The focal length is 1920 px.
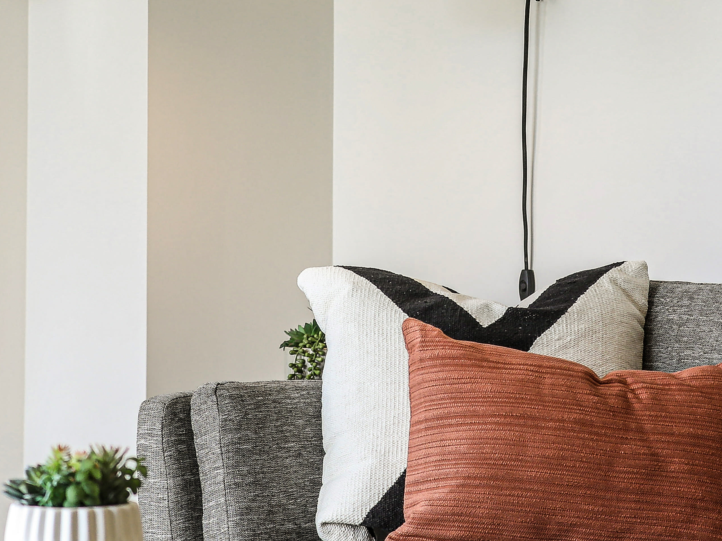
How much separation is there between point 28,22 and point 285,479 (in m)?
1.36

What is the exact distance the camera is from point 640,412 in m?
2.94

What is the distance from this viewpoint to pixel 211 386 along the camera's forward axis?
310 cm

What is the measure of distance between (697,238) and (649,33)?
0.41 metres

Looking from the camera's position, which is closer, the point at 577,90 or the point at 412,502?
the point at 412,502

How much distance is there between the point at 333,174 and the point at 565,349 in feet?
3.63

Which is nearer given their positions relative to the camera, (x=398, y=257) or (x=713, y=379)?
(x=713, y=379)

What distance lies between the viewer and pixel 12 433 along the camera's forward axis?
403 centimetres

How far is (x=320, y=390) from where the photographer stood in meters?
3.24

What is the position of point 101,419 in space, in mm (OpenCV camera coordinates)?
(-512, 294, 3892)

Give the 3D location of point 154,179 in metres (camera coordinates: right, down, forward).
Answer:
(-0.40, -0.18, 3.81)

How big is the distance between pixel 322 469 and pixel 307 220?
1.02 metres

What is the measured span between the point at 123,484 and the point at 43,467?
0.28 ft

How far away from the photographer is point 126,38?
12.6 feet

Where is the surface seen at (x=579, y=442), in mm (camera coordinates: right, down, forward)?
(331, 261, 2901)

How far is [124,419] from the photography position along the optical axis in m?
3.85

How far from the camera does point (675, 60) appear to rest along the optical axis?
11.8ft

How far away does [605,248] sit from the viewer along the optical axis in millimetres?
3707

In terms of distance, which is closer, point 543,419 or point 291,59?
point 543,419

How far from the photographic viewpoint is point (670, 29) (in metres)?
3.60

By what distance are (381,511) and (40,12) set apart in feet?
4.94
